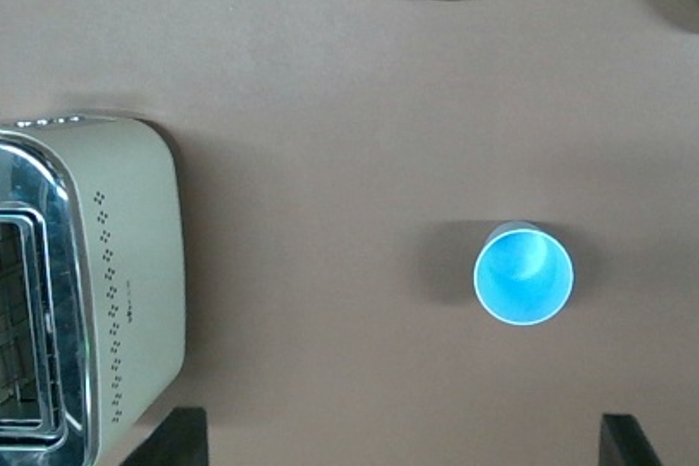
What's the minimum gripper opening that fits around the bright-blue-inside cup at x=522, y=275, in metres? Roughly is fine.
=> 0.08 metres
